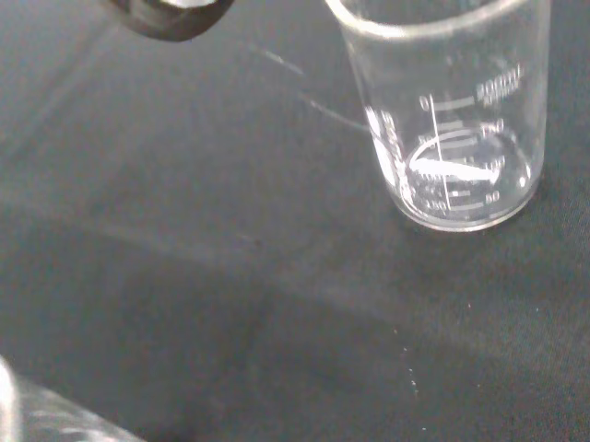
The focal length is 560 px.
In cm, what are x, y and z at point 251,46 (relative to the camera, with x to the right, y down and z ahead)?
(-2.9, -10.9, 35.0)

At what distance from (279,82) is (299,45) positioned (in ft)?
0.10

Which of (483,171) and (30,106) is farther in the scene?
(30,106)

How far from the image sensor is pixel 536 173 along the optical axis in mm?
221

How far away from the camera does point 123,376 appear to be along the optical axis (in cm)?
24.2

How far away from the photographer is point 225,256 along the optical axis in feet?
0.86

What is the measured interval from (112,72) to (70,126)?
49 millimetres

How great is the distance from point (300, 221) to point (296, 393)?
8.0 cm

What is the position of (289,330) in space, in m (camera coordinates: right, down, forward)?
(-0.004, 0.044, 0.230)

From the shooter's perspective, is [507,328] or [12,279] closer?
[507,328]

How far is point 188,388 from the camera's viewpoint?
23.0cm

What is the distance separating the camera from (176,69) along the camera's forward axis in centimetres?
36.1

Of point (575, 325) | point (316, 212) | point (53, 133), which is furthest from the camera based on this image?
point (53, 133)

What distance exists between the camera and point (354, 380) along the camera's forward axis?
0.686 feet

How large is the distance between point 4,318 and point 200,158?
0.13 meters

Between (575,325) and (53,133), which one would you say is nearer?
(575,325)

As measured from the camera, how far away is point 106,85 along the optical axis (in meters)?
0.38

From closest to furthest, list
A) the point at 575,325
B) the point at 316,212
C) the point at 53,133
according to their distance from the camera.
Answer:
1. the point at 575,325
2. the point at 316,212
3. the point at 53,133

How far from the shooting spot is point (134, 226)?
293mm

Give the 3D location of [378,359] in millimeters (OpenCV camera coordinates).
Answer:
(30, 52, 211)

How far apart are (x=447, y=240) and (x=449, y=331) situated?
3.9 centimetres

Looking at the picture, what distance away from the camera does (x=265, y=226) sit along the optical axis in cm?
26.4

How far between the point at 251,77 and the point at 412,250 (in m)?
0.16
